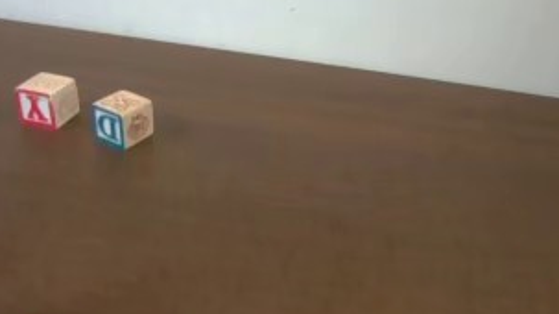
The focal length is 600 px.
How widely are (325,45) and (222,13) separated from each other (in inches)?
4.33

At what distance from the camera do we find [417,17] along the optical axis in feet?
1.915

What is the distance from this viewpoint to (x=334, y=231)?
39.1cm

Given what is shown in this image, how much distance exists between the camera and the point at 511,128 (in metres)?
0.530

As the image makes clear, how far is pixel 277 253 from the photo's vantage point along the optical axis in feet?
1.219

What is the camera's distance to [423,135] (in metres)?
0.509

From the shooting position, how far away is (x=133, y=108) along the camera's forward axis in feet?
1.489

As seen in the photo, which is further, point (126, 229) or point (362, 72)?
point (362, 72)

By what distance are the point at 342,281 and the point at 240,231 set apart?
0.244ft

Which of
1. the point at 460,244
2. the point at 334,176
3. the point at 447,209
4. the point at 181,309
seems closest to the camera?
the point at 181,309

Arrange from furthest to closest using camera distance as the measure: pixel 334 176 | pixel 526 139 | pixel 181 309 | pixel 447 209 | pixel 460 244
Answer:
pixel 526 139, pixel 334 176, pixel 447 209, pixel 460 244, pixel 181 309

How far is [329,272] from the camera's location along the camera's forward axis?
35.8 cm

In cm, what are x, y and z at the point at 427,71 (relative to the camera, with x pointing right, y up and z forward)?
(15.5, 9.0, 61.1)

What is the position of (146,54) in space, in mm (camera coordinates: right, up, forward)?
(-129, 102, 615)

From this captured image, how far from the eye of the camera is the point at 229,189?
426 millimetres

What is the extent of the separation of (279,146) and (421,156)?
11.5cm

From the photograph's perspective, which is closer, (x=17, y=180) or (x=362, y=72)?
(x=17, y=180)

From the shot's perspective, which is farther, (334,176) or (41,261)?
(334,176)

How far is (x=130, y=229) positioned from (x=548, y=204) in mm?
296

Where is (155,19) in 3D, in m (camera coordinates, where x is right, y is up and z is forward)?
(-0.125, 0.143, 0.641)

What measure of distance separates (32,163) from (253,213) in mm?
160

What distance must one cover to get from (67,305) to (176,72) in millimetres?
296

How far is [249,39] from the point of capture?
63.1 cm
